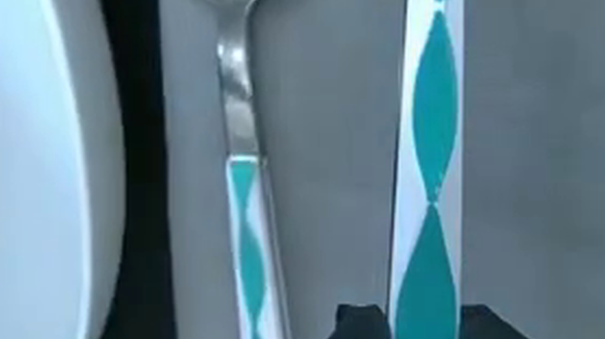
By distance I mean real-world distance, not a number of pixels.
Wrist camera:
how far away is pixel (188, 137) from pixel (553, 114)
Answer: 7.6 cm.
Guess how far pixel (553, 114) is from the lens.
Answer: 11.6 cm.
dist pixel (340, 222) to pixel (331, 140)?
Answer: 1.7 cm.
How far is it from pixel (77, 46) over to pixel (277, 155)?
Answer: 4.3 cm.
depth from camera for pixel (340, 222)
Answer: 14.3 cm.
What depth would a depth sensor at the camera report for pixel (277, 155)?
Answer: 14.5 cm.
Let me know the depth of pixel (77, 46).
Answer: 14.2 cm.
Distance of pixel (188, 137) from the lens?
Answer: 15.4 cm.
